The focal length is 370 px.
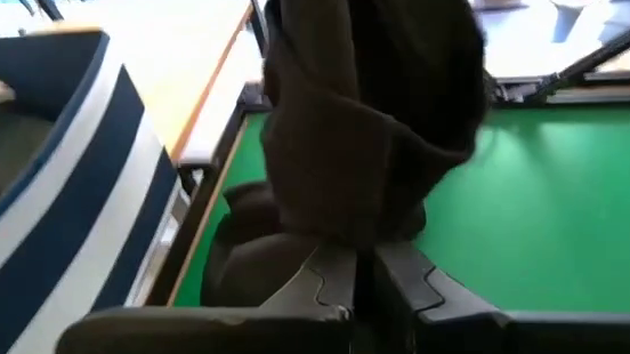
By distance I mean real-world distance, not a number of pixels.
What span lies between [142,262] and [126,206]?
94 mm

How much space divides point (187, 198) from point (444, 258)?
40.4 centimetres

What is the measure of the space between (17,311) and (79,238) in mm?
78

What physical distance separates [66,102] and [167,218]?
0.658 feet

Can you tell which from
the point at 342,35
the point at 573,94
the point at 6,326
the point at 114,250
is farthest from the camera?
the point at 573,94

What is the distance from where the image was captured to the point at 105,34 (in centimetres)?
39.7

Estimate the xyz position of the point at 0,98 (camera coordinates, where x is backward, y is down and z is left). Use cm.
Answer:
(-49.3, -10.4, 41.7)

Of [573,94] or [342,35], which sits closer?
[342,35]

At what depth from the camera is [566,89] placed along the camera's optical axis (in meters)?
0.586

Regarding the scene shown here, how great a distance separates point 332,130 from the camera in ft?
0.336

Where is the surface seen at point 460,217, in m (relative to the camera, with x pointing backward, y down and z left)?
(-0.495, 0.055, -0.197)

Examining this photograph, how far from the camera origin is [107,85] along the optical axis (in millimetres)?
385

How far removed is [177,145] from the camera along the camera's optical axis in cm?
66.8

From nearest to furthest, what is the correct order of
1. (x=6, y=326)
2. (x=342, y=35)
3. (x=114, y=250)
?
(x=342, y=35), (x=6, y=326), (x=114, y=250)

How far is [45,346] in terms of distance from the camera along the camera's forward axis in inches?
12.86

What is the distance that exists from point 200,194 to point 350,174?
54.1 cm

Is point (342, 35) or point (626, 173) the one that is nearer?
point (342, 35)

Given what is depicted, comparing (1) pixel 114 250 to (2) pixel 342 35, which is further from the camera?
(1) pixel 114 250

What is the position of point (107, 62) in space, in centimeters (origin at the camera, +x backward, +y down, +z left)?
(-38.8, -12.0, 21.7)

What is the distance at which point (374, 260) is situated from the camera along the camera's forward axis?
86mm

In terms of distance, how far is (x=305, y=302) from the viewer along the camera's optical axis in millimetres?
62

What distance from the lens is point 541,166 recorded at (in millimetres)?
520

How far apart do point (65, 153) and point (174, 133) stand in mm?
374
